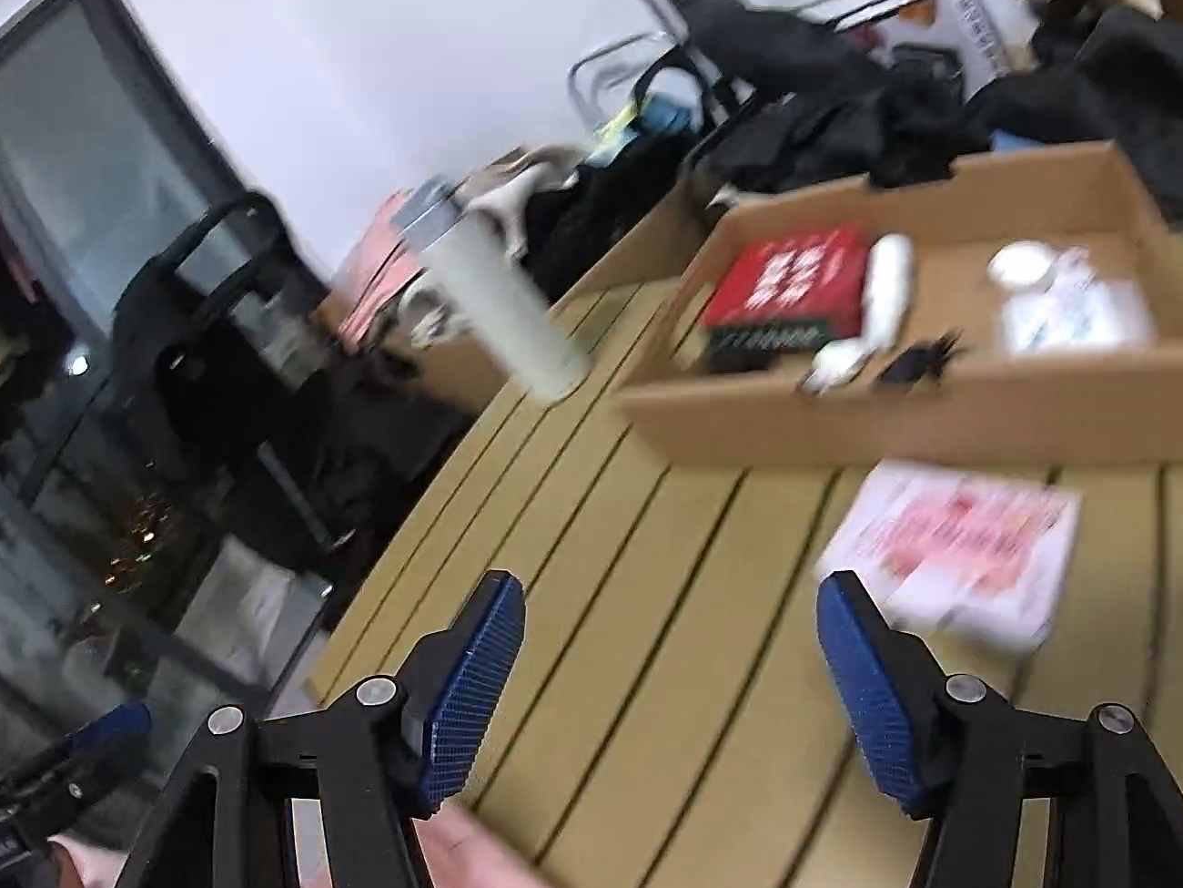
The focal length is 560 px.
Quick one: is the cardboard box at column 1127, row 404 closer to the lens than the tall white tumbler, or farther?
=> closer
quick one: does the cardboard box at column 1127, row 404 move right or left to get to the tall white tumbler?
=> left
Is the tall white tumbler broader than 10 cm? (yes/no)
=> no
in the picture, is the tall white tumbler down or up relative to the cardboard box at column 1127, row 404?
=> up
